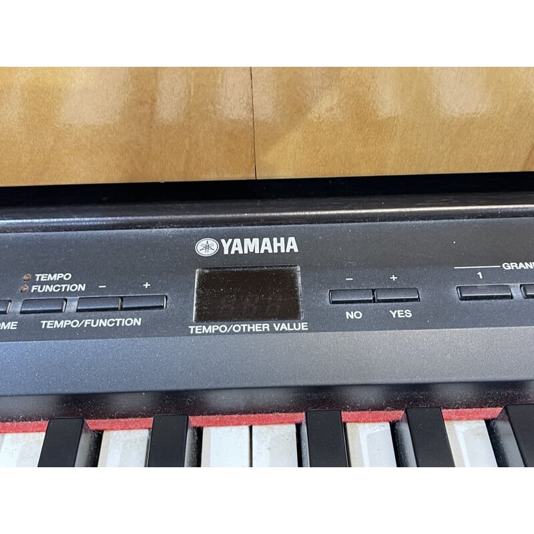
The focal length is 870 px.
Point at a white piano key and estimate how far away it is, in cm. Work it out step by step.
Pixel: (123, 448)
Endpoints: (99, 456), (147, 442)
Size in pixels = sqrt((147 - 99)^2 + (456 - 442)^2) = 50 px
Physical size: about 1.4 cm
Depth = focal length * physical size / size in pixels = 870 * 1.4 / 50 = 24.4 cm
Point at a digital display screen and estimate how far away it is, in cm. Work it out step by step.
Pixel: (247, 294)
Endpoints: (195, 296), (299, 292)
Size in pixels = sqrt((299 - 195)^2 + (296 - 292)^2) = 104 px
Physical size: about 2.9 cm
Depth = focal length * physical size / size in pixels = 870 * 2.9 / 104 = 24.3 cm
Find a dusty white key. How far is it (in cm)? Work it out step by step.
Pixel: (470, 444)
Endpoints: (452, 421), (488, 466)
Size in pixels = sqrt((488 - 452)^2 + (466 - 421)^2) = 58 px
Physical size: about 1.6 cm
Depth = focal length * physical size / size in pixels = 870 * 1.6 / 58 = 24.0 cm
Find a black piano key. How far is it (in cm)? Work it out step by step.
Pixel: (69, 444)
Endpoints: (41, 449), (97, 440)
Size in pixels = sqrt((97 - 41)^2 + (449 - 440)^2) = 57 px
Physical size: about 1.5 cm
Depth = focal length * physical size / size in pixels = 870 * 1.5 / 57 = 22.9 cm
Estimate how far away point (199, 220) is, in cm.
26.1
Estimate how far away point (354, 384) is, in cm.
23.1
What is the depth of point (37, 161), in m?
0.25
